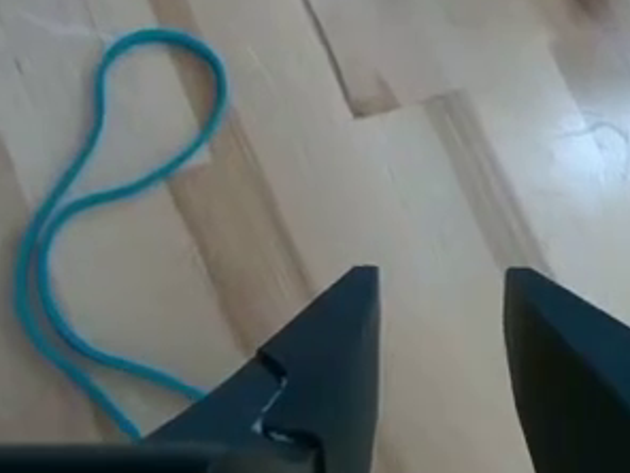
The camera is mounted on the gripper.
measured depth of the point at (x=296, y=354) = 75mm
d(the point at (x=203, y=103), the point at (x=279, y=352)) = 118mm
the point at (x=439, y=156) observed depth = 205mm
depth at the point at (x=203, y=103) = 181mm
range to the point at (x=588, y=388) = 74mm
